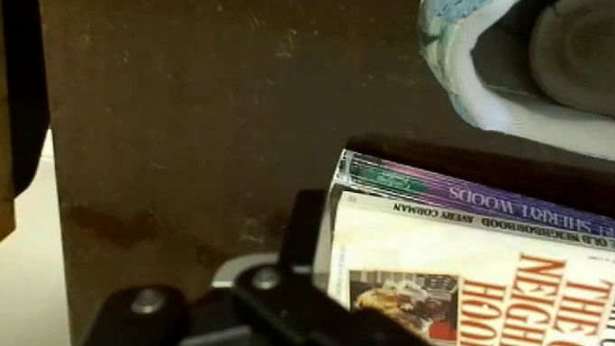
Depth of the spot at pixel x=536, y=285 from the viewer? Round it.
That's 31 cm.
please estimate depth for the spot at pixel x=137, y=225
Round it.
Estimated at 42 cm.
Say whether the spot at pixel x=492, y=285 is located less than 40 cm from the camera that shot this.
Yes.
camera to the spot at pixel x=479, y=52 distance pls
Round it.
26 cm from the camera.
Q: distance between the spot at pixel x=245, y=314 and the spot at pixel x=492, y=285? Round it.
Close to 23 cm.
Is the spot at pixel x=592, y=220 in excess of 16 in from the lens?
No.
